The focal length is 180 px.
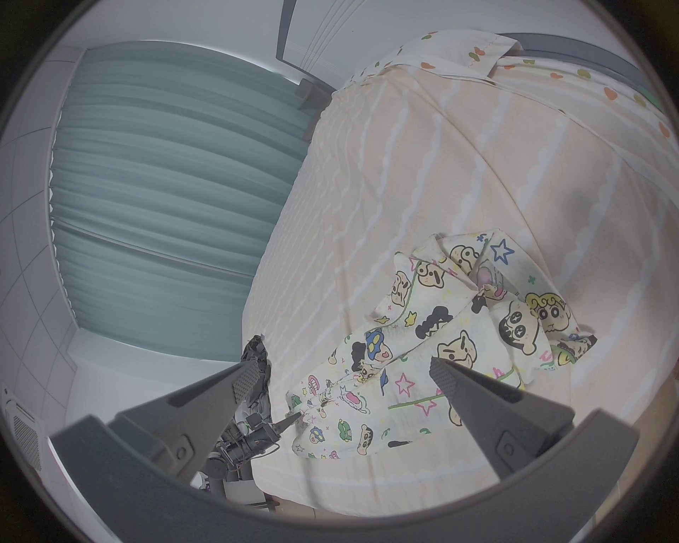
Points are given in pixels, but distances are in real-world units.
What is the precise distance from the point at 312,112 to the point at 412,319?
1615 millimetres

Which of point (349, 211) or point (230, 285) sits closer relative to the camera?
point (349, 211)

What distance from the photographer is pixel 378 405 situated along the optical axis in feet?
0.753

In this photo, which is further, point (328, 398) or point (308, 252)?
point (308, 252)

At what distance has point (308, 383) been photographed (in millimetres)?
398

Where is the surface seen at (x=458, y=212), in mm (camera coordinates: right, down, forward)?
(146, -73, 193)

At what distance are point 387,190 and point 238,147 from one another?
1.397m

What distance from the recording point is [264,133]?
3.650 ft

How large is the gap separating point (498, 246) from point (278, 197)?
1.558m

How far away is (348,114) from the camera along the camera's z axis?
366mm

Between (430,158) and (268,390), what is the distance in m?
0.895

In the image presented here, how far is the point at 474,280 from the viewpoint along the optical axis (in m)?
0.175

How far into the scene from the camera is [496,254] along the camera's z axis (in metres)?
0.156

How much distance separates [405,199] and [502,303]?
0.195 m

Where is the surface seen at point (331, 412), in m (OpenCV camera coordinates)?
(-0.014, 0.270, 0.303)

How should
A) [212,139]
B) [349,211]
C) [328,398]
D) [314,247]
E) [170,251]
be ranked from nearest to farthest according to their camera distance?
1. [328,398]
2. [349,211]
3. [314,247]
4. [212,139]
5. [170,251]

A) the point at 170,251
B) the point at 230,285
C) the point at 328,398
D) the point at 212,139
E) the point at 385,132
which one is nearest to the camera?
the point at 385,132

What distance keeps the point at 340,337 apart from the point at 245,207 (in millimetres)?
1440

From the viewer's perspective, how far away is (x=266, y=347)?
77.9 centimetres

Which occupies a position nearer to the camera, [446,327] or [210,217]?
[446,327]

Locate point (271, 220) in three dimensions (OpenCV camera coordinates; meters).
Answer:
(-0.590, -0.449, 1.521)

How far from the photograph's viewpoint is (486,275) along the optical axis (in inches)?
6.48

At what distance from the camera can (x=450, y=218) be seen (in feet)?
0.663
